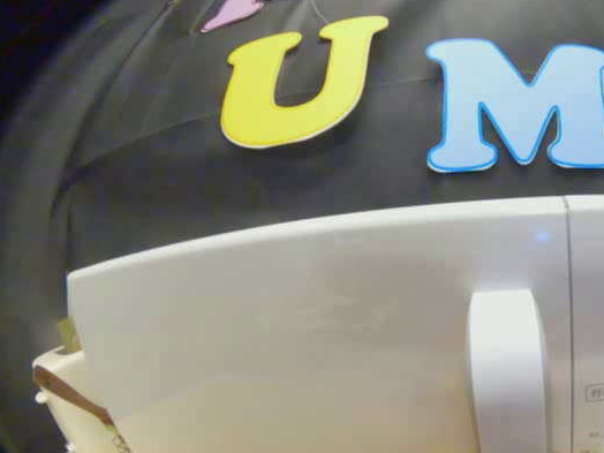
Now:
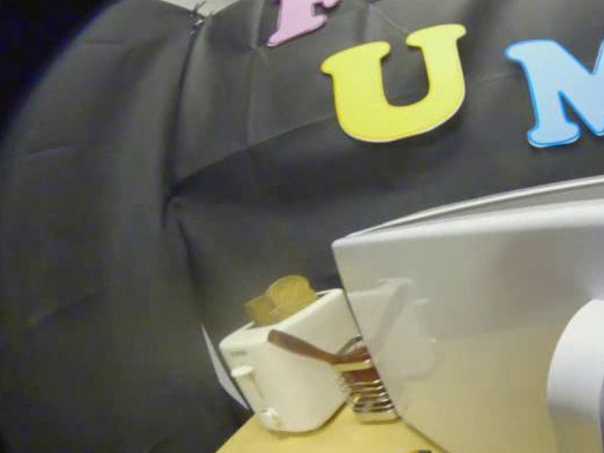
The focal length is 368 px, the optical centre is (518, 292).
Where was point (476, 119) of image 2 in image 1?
[372, 130]
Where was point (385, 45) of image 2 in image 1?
[298, 36]
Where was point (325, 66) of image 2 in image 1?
[233, 55]
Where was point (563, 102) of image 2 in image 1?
[482, 116]
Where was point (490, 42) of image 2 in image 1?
[415, 39]
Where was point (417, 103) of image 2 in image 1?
[305, 103]
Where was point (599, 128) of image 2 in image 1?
[524, 154]
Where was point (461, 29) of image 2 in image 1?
[384, 22]
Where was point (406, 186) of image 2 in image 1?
[265, 205]
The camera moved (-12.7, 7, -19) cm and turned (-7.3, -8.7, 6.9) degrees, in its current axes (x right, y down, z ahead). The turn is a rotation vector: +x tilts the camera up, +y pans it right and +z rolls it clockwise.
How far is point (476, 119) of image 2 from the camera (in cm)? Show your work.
Match in image 1: (372, 130)
Lens distortion: too large to triangulate
Estimated depth ≈ 71.4 cm
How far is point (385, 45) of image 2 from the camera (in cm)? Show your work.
Match in image 1: (298, 36)
Lens distortion: too large to triangulate
Estimated depth ≈ 65.3 cm
